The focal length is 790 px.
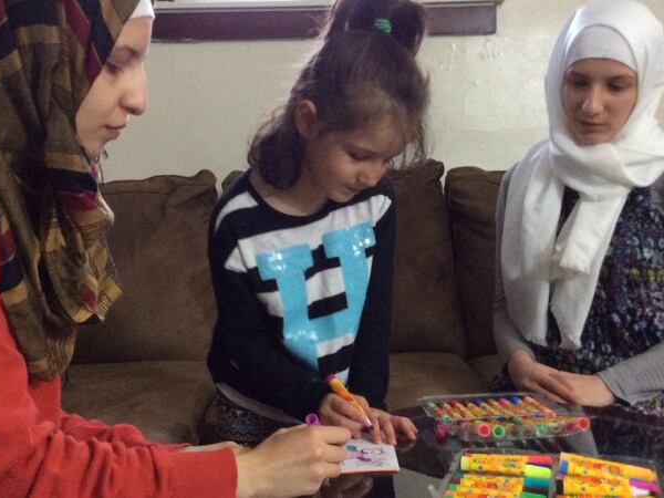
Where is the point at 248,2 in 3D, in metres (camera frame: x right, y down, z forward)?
(-0.25, -0.73, 2.35)

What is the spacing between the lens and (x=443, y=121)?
238 centimetres

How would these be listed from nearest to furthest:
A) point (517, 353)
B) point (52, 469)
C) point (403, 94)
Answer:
1. point (52, 469)
2. point (403, 94)
3. point (517, 353)

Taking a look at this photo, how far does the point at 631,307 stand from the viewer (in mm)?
1426

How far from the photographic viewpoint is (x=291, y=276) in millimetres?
1330

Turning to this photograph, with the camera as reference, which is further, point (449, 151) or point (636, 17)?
point (449, 151)

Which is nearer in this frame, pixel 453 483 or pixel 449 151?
pixel 453 483

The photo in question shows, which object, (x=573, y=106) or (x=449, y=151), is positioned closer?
(x=573, y=106)

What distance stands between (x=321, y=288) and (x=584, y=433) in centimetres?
48

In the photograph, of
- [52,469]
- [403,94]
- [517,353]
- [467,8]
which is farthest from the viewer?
[467,8]

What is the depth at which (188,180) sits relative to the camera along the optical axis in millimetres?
2195

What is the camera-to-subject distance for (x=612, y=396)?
1348 millimetres

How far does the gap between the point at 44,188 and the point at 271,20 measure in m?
1.64

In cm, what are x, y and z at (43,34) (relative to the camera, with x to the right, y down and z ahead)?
(-27, -20, 74)

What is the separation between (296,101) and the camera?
4.42ft

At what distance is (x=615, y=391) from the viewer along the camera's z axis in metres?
1.35

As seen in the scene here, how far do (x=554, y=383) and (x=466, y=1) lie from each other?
4.38 feet

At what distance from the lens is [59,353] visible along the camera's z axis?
855 millimetres

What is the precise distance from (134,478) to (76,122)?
355mm

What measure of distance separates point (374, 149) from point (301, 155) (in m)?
0.16

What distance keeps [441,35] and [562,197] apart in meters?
0.95

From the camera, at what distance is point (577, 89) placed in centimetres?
147

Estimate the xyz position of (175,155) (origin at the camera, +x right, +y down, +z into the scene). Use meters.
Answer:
(-0.48, -0.28, 2.41)
